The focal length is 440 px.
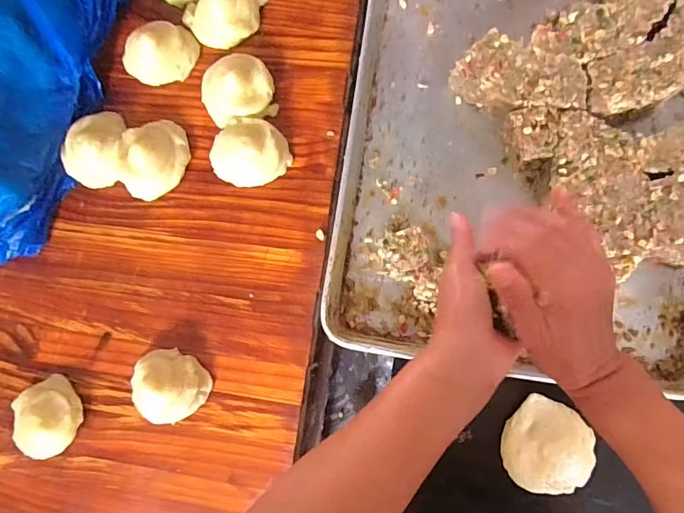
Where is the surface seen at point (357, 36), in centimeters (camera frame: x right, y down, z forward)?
(1.8, -25.1, 50.6)

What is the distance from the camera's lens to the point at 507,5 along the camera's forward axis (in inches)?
20.27

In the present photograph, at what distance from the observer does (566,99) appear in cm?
44.1

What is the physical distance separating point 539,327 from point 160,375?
1.278 ft

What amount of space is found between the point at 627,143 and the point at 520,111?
111mm

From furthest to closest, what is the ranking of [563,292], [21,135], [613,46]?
[21,135]
[613,46]
[563,292]

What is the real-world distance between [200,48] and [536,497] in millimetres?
649

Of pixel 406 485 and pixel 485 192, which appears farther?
pixel 485 192

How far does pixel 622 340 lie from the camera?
459mm

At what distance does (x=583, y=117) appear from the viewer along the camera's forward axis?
436mm

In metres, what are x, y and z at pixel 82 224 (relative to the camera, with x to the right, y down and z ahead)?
(-0.310, -0.038, 0.550)

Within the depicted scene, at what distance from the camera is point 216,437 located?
493mm

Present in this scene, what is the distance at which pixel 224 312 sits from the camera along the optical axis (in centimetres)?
50.4

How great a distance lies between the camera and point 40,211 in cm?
53.3

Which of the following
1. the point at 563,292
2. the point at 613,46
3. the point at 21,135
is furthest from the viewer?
the point at 21,135

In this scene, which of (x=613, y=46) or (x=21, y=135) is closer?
(x=613, y=46)

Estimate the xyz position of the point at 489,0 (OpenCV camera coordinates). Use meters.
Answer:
(0.175, -0.304, 0.518)

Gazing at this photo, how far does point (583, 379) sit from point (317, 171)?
339 millimetres

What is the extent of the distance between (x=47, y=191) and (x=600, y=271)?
580mm

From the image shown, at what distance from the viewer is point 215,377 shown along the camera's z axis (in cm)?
49.8

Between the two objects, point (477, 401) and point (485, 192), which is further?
point (485, 192)

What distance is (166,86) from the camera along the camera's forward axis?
546 mm

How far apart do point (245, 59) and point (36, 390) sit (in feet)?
1.463
